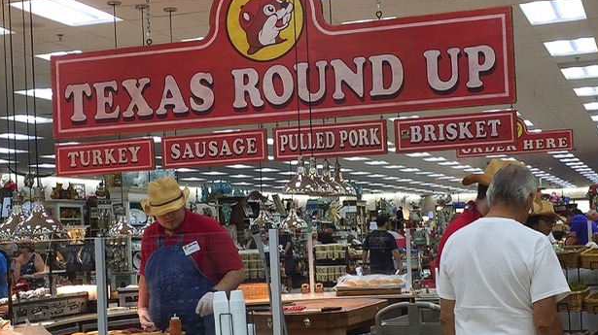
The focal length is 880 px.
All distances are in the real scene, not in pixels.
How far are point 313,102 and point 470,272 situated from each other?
2.86m

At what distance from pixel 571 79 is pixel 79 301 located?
10.2 meters

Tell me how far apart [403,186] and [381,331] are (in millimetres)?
37430

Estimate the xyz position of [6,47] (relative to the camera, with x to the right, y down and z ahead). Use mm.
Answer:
(-3658, -1507, 10922)

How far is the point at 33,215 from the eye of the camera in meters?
6.07

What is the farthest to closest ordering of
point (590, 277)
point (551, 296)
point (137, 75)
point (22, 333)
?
1. point (137, 75)
2. point (22, 333)
3. point (590, 277)
4. point (551, 296)

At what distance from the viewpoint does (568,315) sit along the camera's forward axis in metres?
4.57

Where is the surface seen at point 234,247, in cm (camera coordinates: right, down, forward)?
(-38, 48, 521)

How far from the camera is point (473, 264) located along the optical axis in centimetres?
356

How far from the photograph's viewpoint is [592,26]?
11.3m

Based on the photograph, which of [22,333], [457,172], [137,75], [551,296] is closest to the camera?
[551,296]

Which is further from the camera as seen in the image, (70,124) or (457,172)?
(457,172)

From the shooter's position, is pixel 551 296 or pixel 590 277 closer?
pixel 551 296

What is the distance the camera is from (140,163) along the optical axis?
9111mm

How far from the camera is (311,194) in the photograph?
22.6 ft

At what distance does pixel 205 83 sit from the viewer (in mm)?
6490

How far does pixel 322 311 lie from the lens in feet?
24.0

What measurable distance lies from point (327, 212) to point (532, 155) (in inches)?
310

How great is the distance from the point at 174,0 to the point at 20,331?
4.80 meters

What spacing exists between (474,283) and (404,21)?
112 inches

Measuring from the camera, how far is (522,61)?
13.3m

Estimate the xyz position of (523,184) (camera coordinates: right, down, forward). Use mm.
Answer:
(923, 68, 3604)

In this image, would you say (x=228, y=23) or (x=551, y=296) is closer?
(x=551, y=296)
